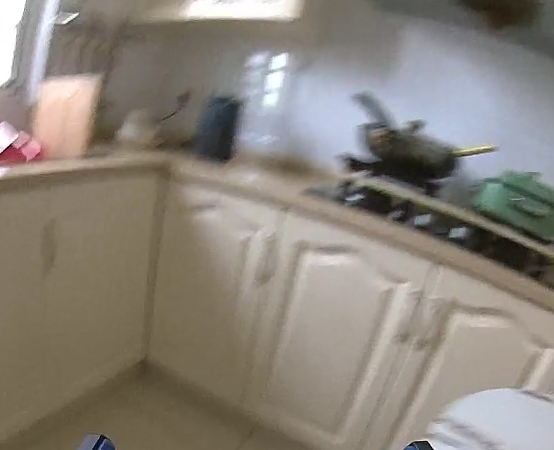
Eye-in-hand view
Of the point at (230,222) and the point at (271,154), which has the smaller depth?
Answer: the point at (230,222)
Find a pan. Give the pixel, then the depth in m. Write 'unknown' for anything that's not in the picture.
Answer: (407,150), 1.14 m
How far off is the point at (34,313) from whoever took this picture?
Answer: about 0.94 m
